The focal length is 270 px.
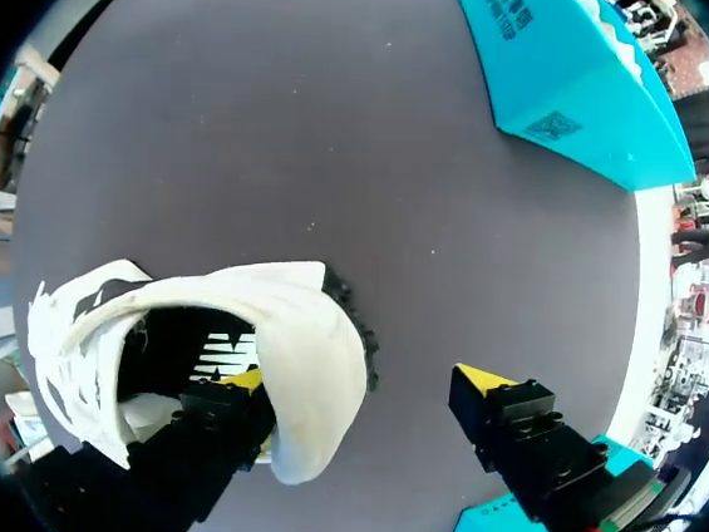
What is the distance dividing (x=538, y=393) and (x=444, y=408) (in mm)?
145

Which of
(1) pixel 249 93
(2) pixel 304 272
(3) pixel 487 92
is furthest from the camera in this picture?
(3) pixel 487 92

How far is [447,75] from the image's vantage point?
0.184 meters

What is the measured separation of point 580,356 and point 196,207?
15.69 inches

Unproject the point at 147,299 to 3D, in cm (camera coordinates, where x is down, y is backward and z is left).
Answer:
(1.3, -8.2, 8.3)

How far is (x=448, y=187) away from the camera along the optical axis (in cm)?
18.3

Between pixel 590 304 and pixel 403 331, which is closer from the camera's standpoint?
pixel 403 331

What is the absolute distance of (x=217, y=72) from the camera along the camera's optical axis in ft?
0.521

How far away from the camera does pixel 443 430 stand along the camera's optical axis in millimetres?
183

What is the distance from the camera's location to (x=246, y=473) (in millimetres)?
162

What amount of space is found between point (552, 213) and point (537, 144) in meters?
0.072

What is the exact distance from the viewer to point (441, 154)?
18.2cm

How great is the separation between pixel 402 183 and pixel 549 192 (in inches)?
6.08

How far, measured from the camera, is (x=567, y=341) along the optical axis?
7.95 inches

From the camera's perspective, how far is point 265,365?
7.1 centimetres

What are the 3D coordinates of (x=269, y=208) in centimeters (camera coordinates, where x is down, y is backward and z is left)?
(-3.8, -16.7, 5.7)

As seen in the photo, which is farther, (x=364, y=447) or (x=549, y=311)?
(x=549, y=311)
